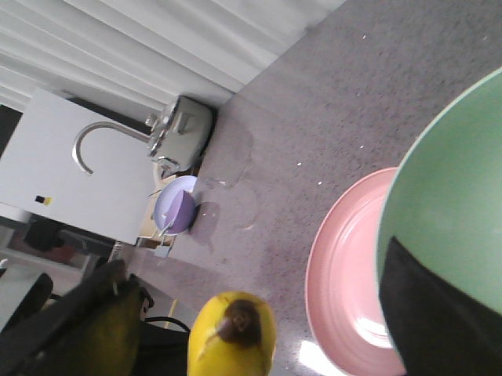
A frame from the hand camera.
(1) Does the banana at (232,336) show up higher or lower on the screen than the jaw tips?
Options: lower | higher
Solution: lower
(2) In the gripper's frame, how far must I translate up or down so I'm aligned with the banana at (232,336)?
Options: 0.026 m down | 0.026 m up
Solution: 0.026 m down
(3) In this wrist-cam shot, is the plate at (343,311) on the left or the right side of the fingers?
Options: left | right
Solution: right
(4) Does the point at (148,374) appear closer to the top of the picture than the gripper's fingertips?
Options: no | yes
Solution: no
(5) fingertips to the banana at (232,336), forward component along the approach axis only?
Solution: 0.007 m.
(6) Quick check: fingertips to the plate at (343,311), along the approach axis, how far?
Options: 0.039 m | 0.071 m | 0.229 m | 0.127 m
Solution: 0.229 m
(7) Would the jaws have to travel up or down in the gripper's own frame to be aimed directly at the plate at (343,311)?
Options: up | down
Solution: down
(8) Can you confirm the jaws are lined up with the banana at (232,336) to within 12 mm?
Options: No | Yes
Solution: No
